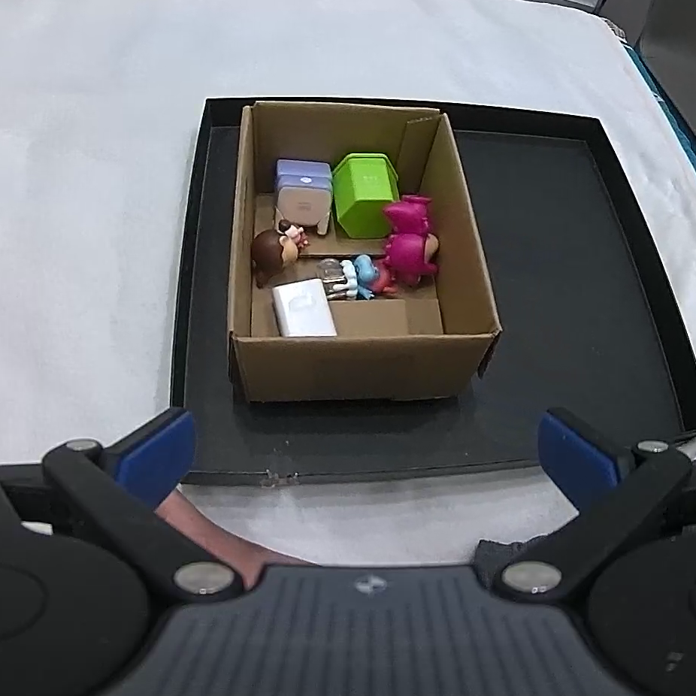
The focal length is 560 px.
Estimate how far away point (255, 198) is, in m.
0.466
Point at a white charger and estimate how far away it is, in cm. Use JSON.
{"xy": [304, 309], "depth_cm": 39.1}
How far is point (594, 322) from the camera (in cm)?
46.9
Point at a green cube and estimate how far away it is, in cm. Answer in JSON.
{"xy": [366, 193], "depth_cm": 42.7}
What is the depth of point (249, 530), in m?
0.346
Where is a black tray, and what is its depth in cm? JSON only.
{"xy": [591, 321], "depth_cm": 47.0}
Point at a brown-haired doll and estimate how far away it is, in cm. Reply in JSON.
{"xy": [272, 252], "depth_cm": 40.7}
